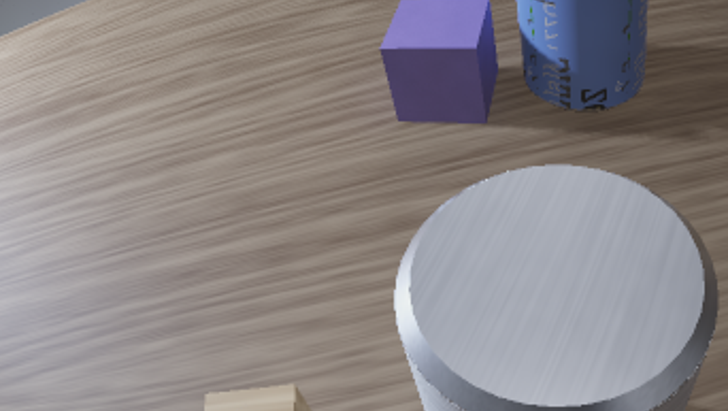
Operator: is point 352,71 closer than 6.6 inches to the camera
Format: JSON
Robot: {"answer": false}
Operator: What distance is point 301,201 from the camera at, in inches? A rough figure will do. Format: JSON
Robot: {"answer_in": 13}
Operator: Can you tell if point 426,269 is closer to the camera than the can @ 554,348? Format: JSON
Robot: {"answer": false}
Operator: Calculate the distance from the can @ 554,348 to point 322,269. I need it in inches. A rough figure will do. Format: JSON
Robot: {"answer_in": 7}
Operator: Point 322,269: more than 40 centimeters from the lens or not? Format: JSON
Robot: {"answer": false}
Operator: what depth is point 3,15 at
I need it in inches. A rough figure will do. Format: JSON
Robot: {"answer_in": 95}
